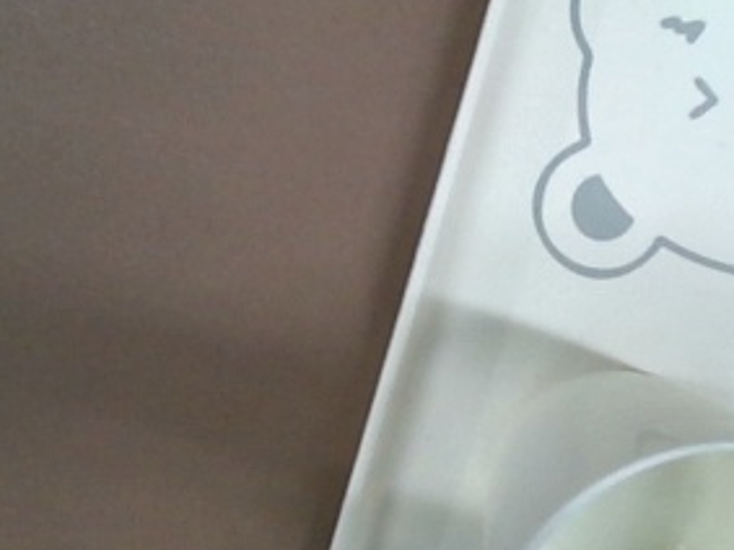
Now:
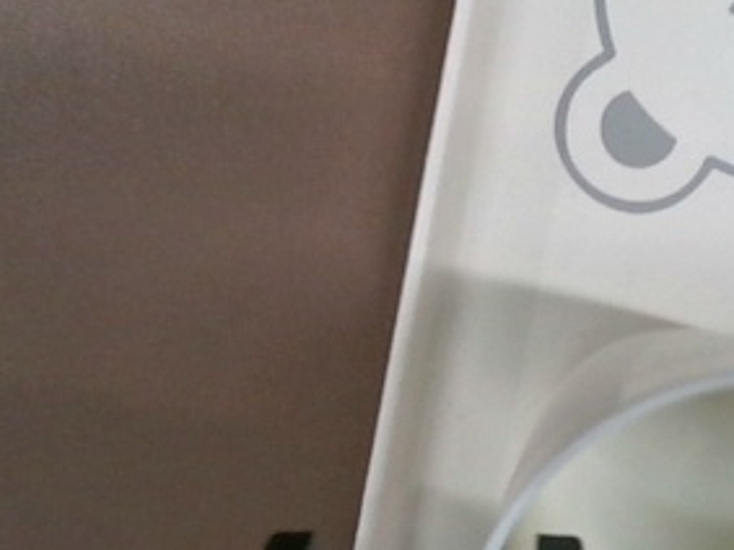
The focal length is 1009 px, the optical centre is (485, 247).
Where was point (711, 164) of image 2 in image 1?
[661, 243]
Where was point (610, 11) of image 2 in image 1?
[590, 106]
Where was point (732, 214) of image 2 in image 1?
[675, 285]
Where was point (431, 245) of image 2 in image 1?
[424, 289]
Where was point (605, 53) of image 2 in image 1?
[582, 141]
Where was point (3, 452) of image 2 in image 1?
[22, 435]
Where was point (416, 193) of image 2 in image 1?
[410, 242]
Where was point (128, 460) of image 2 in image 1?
[135, 450]
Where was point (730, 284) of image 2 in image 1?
[665, 342]
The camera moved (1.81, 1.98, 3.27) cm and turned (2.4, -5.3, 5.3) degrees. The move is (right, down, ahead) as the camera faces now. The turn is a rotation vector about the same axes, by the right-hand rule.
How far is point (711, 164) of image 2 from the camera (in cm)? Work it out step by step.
In image 1: (661, 243)
Lens distortion: small
Corrected for the turn = (661, 243) rotated by (-2.4, 5.3, -5.3) degrees = (760, 265)
Shift in y = 265 − 164 = 101 px
Pixels from centre = 265 − 247 = 18 px
Depth = (focal length × move down − pixels from centre × move ahead) / shift = (1009 × 1.98 − 18 × 3.27) / 101 = (1997.82 − 58.86) / 101 = 1938.96 / 101 = 19.2 cm
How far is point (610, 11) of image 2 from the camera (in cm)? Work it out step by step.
In image 1: (590, 106)
Lens distortion: small
Corrected for the turn = (590, 106) rotated by (-2.4, 5.3, -5.3) degrees = (673, 134)
Shift in y = 134 − 11 = 123 px
Pixels from centre = 134 − 247 = -113 px
Depth = (focal length × move down − pixels from centre × move ahead) / shift = (1009 × 1.98 − (-113) × 3.27) / 123 = (1997.82 − (-369.51)) / 123 = 2367.33 / 123 = 19.2 cm
